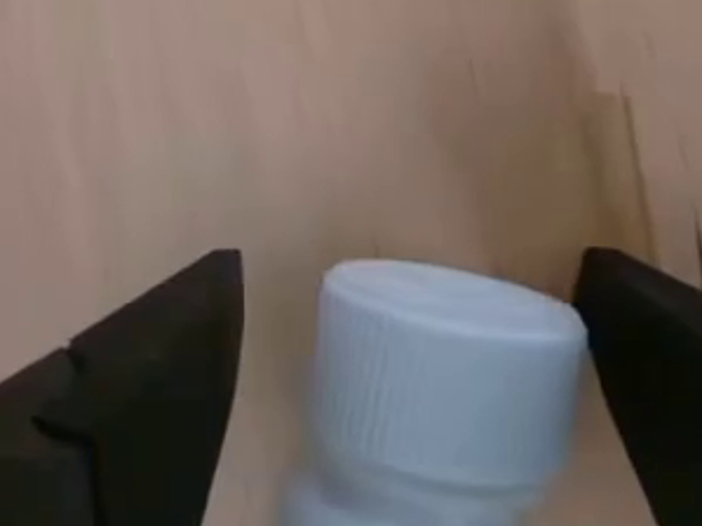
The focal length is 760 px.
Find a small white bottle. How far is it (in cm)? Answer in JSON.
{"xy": [447, 351], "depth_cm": 8.6}
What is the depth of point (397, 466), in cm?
8.8
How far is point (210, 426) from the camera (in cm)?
8.8
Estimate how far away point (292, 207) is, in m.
0.118
